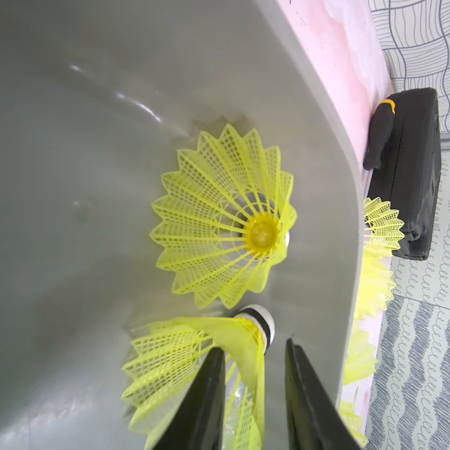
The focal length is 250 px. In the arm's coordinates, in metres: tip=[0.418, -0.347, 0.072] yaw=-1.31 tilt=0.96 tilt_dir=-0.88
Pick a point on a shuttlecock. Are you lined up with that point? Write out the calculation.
Shuttlecock: at (177, 342)
Going straight down, the gripper lands at: (196, 331)
Offset right in the picture ≈ -0.007 m
Offset up in the picture ≈ -0.004 m
Picture right, in the arm's axes = (cos(yaw), sin(yaw)) = (cos(-1.31), sin(-1.31)) = (0.258, -0.966)
Picture up, in the arm's axes = (-sin(yaw), cos(yaw)) = (0.966, 0.258)
Move = offset right × picture right + offset up × picture up = -0.007 × (0.258, -0.966) + (-0.004) × (0.966, 0.258) = (-0.006, 0.006) m
Goal = tip + move = (0.418, -0.347) + (-0.006, 0.006) = (0.412, -0.341) m
Distance to move = √((-0.006)² + 0.006²) = 0.008 m
Lined up (within 0.02 m)? 0.008 < 0.02, so yes
